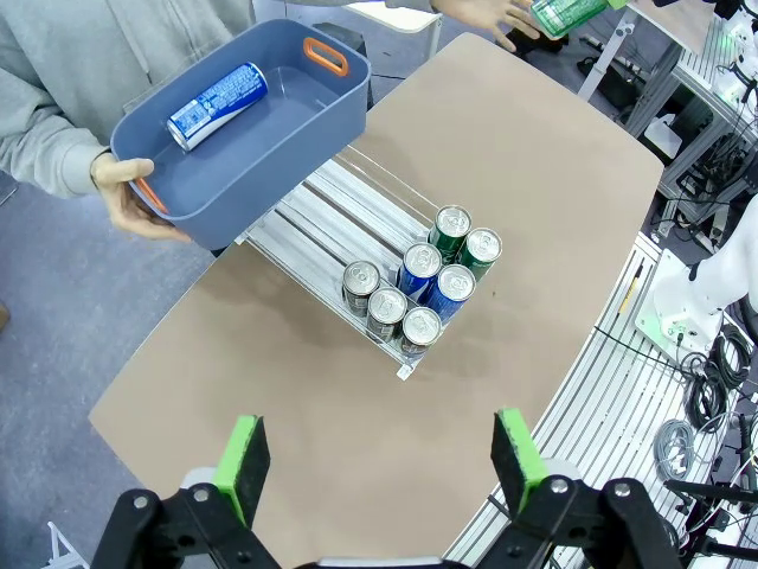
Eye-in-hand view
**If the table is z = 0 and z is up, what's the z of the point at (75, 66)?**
It's 333 millimeters up.

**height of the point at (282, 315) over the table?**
Its height is 0 millimeters.

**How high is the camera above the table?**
It's 665 millimeters up.

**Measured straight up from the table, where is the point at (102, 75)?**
It's 299 millimeters up.

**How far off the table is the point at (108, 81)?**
It's 286 millimeters up.

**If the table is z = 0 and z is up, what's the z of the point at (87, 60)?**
It's 332 millimeters up.

